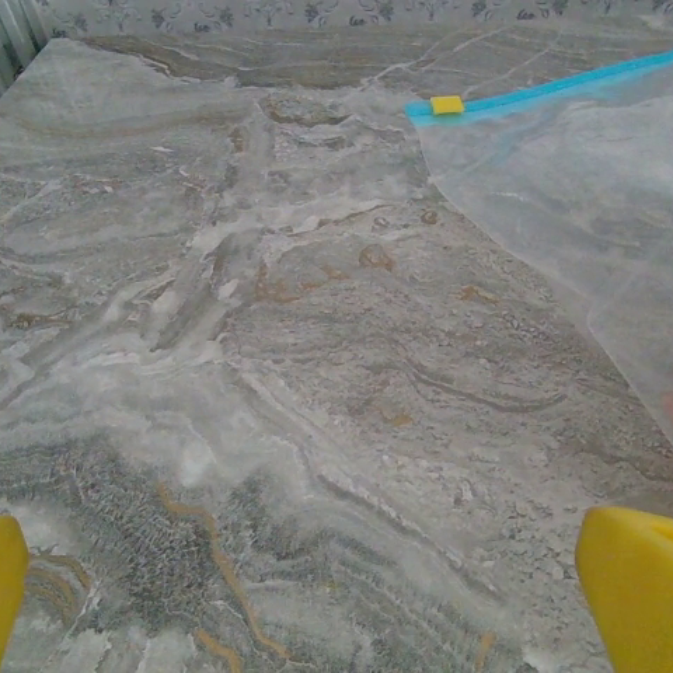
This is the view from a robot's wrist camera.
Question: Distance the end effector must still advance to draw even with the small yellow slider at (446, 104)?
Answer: Roughly 24.9 centimeters.

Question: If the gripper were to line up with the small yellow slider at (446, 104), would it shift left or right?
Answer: My answer: right.

